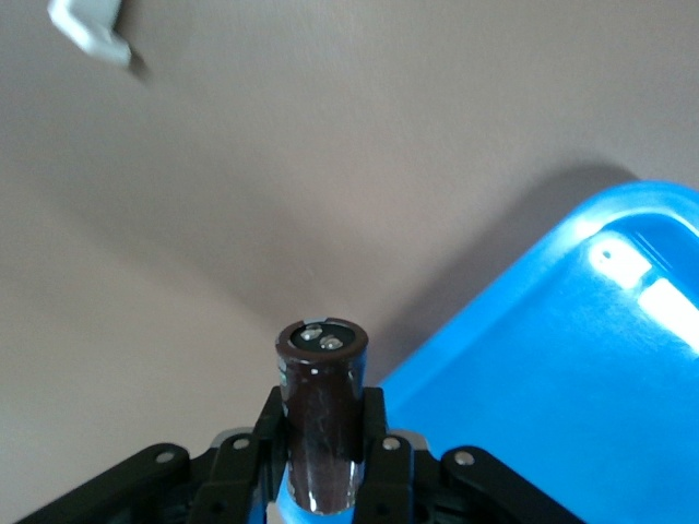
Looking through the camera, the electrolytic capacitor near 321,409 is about 13.1 centimetres away.
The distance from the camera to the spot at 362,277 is 22.4 centimetres.
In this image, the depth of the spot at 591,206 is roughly 16.6 centimetres.
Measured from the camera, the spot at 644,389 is 21.5 centimetres away.
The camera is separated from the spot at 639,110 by 18.4 centimetres.
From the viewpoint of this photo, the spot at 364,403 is 14.6 centimetres away.
